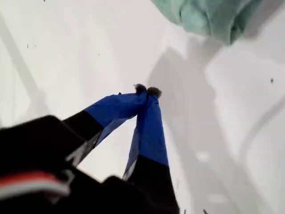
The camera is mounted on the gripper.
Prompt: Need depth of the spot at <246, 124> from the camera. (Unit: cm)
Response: 20.4 centimetres

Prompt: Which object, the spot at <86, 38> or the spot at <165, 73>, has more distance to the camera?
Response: the spot at <86, 38>

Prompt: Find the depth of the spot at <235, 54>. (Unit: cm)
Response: 19.9 centimetres

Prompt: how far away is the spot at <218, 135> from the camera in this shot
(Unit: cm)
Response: 22.1 centimetres

